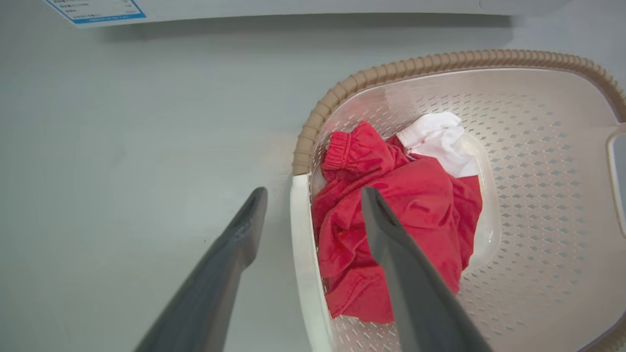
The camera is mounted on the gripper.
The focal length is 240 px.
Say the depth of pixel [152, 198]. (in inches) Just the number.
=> 9.7
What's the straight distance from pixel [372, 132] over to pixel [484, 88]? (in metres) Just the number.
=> 0.119
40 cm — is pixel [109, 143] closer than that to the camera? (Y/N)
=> Y
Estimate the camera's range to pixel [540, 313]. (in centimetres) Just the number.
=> 20.9
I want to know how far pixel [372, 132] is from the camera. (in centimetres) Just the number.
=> 19.2
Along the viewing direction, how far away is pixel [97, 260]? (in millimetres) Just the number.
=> 233
